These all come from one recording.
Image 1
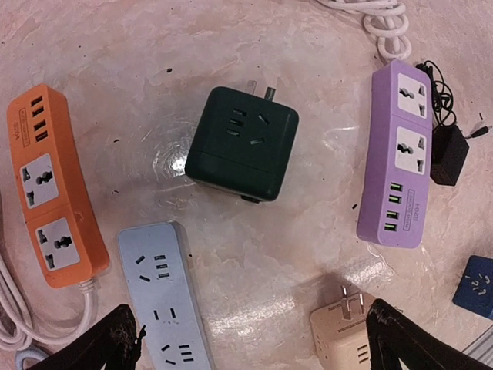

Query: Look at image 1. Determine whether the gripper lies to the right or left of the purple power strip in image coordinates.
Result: left
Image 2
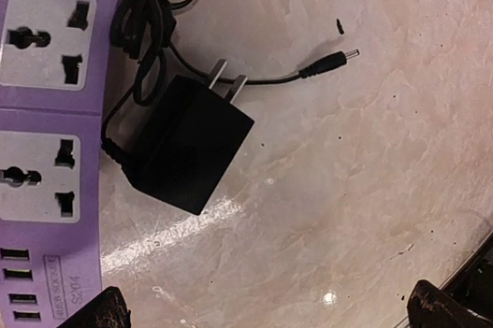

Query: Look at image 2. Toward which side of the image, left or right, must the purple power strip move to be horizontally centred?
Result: right
